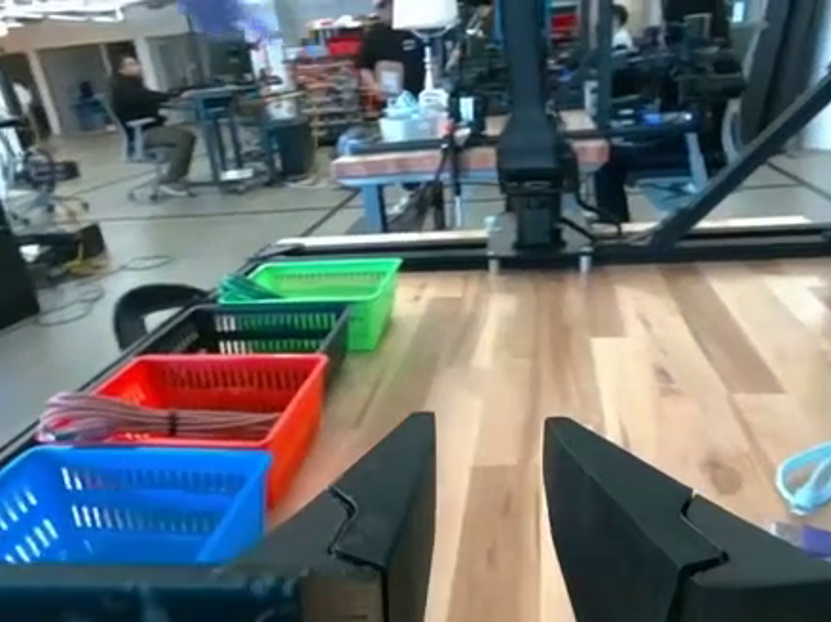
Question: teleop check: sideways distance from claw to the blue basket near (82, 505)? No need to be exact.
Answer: Left: 23 centimetres.

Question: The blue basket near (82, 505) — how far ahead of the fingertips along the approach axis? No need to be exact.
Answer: Roughly 22 centimetres.

